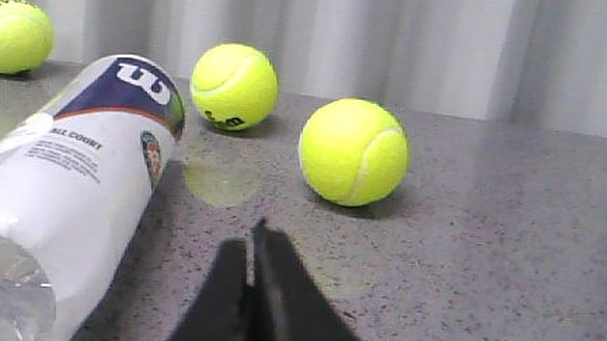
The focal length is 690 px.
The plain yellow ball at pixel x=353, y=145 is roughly 6.6 centimeters across.
